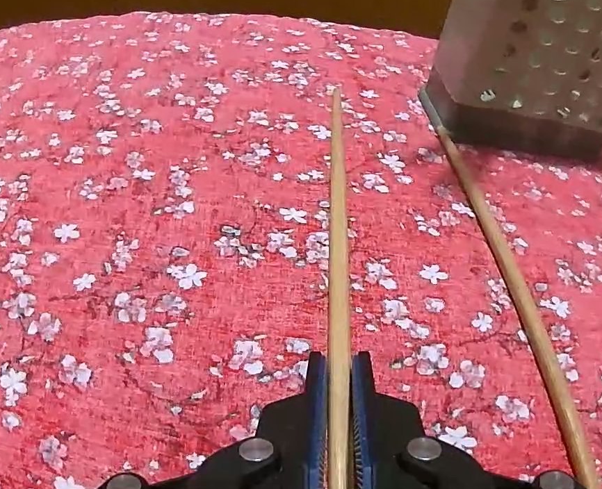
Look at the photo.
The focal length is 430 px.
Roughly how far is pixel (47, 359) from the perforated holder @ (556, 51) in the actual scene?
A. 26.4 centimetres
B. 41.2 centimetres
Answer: A.
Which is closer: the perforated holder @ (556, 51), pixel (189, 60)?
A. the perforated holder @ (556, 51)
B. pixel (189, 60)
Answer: A.
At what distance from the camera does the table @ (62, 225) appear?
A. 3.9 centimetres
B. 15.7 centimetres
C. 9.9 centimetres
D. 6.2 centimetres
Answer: B.
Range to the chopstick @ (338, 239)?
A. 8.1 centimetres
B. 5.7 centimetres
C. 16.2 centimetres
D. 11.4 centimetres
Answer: C.
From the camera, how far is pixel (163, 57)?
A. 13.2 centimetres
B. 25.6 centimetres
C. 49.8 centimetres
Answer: B.
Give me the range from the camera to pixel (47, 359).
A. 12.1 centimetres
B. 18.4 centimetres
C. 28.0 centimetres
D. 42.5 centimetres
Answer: A.
